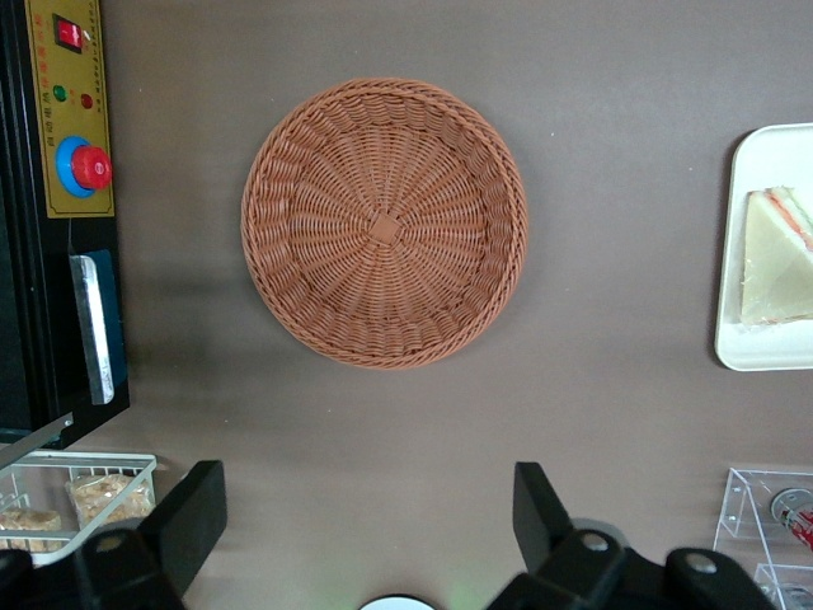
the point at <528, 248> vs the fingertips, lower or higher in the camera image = higher
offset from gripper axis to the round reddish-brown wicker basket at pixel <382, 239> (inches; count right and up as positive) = (-0.6, 2.6)
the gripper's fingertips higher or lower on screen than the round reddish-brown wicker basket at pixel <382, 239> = lower
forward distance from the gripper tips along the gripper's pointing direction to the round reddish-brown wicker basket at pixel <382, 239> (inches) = 15.6
